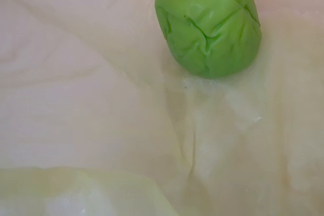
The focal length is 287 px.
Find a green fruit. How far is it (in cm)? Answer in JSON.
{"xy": [207, 18], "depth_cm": 18.1}
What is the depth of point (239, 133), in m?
0.19
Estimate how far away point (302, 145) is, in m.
0.18
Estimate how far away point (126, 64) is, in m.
0.24
